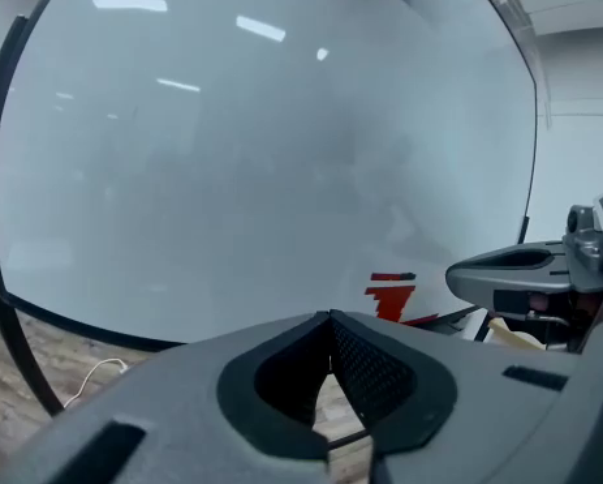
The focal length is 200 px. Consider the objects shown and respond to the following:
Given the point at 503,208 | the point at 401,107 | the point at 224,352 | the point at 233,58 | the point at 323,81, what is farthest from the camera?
the point at 503,208

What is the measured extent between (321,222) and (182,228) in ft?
0.439

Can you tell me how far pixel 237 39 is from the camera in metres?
0.120

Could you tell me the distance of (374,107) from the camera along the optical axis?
0.178 m

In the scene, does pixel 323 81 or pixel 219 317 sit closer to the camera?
pixel 323 81

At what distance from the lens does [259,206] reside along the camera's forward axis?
7.12 inches

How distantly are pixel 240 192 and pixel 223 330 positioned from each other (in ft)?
0.503

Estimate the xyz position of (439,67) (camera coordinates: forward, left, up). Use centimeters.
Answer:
(17.9, -20.2, 25.5)

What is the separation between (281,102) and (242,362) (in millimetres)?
190

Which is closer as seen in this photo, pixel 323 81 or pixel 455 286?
pixel 455 286

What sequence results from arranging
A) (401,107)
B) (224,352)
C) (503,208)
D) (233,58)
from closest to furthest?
(224,352) < (233,58) < (401,107) < (503,208)

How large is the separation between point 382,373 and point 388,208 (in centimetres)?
20.1

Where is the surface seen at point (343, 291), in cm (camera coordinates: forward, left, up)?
(24.5, -5.2, -6.4)

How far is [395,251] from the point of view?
253 mm

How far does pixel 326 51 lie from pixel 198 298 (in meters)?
0.283

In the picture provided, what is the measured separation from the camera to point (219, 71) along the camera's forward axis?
128 mm

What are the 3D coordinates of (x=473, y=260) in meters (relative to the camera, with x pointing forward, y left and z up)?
(0.140, -0.153, -0.021)

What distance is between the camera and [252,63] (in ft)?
0.434

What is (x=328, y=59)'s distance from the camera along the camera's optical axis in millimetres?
147

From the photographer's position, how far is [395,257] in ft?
0.840

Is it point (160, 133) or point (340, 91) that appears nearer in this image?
point (160, 133)

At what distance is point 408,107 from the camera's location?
189mm

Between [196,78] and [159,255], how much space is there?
6.29 inches
